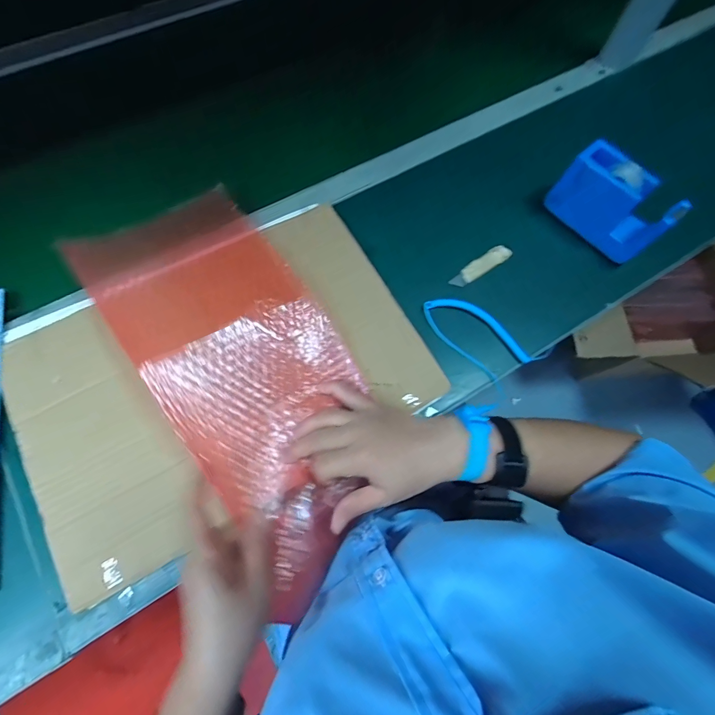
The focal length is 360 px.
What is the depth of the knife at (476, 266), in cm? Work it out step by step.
Edge pixels: (450, 285), (508, 248)
True span across the line of sight: about 8.6 cm
Apparent span = sqrt((508 - 450)^2 + (285 - 248)^2) = 69 px
Depth = focal length * true span / apparent span = 360 * 8.6 / 69 = 44.9 cm
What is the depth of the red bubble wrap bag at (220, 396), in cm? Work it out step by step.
Edge pixels: (81, 238), (300, 618)
True span across the line of sight: about 43.7 cm
Apparent span = sqrt((300 - 81)^2 + (618 - 238)^2) = 439 px
Depth = focal length * true span / apparent span = 360 * 43.7 / 439 = 35.8 cm
